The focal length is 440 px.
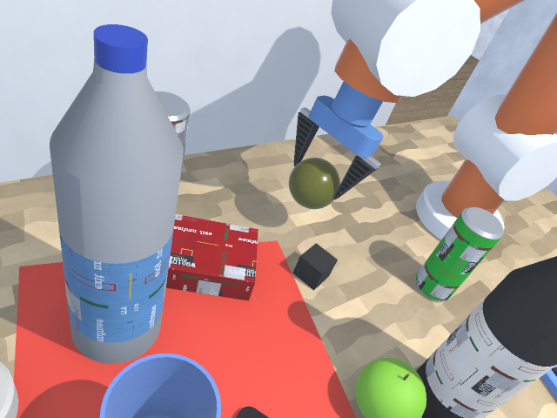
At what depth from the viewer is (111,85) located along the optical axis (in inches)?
10.37

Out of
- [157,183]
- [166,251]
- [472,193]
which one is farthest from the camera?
[472,193]

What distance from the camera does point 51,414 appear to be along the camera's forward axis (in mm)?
388

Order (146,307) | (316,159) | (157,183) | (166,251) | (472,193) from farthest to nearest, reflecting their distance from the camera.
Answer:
(472,193), (316,159), (146,307), (166,251), (157,183)

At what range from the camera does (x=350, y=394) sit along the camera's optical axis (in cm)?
47.2

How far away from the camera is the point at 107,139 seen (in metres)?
0.272

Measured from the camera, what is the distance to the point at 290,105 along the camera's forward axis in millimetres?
1001

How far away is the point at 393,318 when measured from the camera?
56.2cm

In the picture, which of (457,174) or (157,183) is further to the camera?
(457,174)

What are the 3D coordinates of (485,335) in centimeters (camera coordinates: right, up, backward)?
(18.1, -11.1, -38.9)

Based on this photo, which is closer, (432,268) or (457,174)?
(432,268)

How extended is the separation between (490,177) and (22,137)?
72.4 cm

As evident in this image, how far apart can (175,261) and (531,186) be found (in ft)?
1.636

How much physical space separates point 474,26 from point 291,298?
35.1 centimetres

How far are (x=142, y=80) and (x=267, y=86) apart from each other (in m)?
0.681

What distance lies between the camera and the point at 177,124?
55.4cm

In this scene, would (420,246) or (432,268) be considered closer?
(432,268)

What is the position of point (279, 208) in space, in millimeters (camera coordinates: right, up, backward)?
(2, 1, -659)

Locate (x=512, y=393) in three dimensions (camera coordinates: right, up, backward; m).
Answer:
(0.213, -0.167, -0.404)

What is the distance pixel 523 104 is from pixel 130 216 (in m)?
0.513

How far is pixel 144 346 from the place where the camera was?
0.438 meters

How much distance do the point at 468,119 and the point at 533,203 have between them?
32.1 centimetres

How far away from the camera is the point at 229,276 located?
0.498 meters
